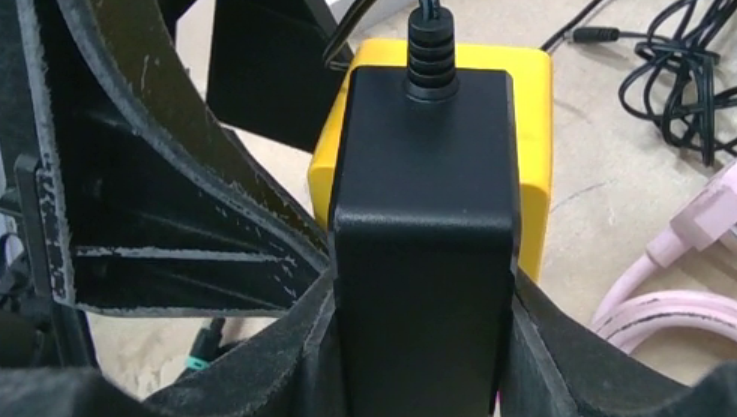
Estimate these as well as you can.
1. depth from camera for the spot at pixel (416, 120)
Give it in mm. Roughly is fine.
~114 millimeters.
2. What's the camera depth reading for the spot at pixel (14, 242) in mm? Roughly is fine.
~545 millimeters.
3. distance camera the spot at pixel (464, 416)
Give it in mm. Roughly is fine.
~131 millimeters.
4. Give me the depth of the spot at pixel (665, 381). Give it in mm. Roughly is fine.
~77 millimeters.
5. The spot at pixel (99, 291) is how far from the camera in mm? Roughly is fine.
~171 millimeters.
